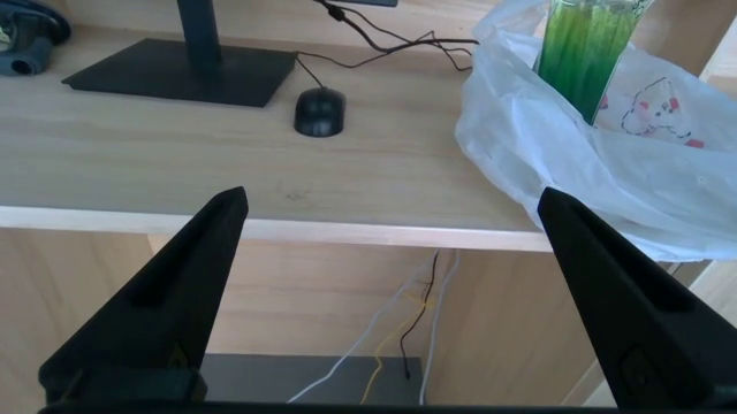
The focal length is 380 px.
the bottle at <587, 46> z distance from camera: 27.4 centimetres
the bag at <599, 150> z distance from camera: 24.1 centimetres
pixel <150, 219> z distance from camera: 25.7 centimetres
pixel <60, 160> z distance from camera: 30.1 centimetres
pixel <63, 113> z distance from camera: 36.7 centimetres
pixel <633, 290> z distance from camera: 8.4 centimetres
